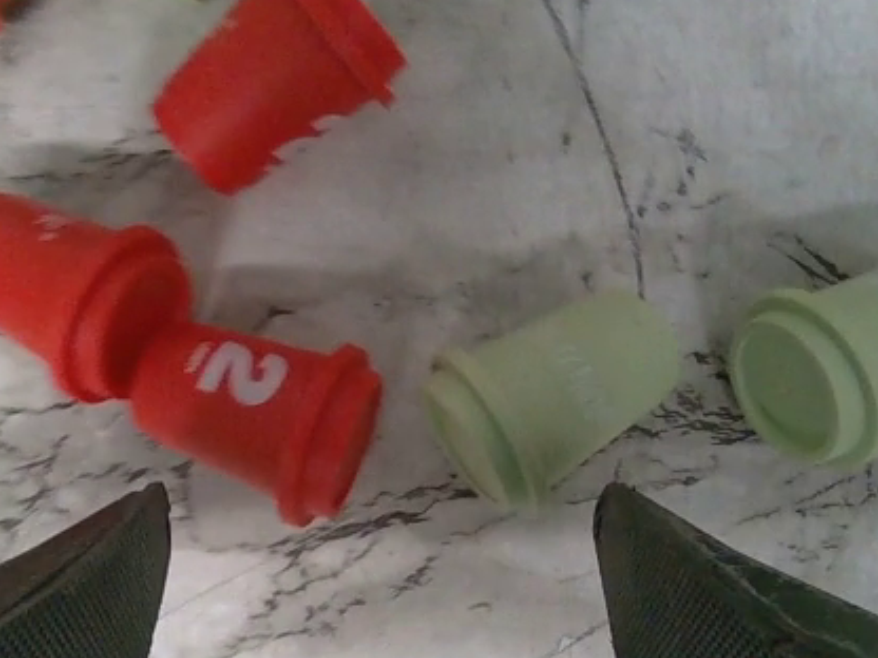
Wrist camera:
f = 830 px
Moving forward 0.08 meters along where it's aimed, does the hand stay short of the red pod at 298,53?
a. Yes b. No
b
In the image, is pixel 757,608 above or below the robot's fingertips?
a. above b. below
b
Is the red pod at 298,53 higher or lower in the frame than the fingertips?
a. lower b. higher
b
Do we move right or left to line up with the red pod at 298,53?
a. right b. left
b
